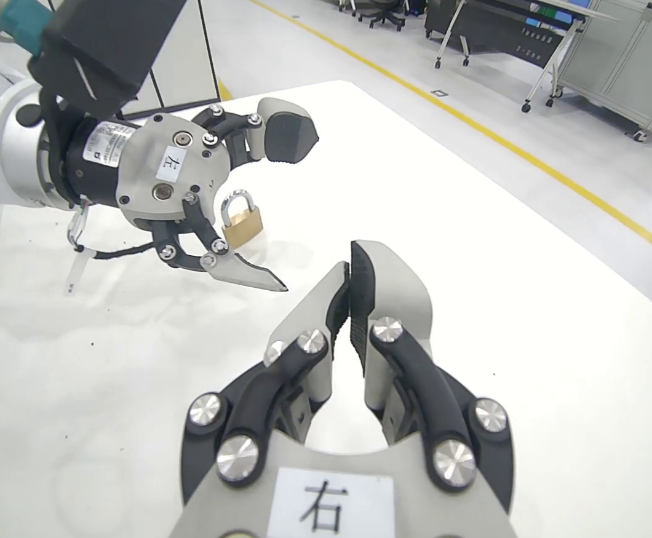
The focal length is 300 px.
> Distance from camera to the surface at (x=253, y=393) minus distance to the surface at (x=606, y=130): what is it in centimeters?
Roughly -201 cm.
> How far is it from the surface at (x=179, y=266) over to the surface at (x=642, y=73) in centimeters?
Roughly 335 cm.
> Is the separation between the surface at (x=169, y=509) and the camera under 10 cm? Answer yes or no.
No.
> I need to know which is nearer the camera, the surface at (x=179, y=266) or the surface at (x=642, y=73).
The surface at (x=179, y=266).
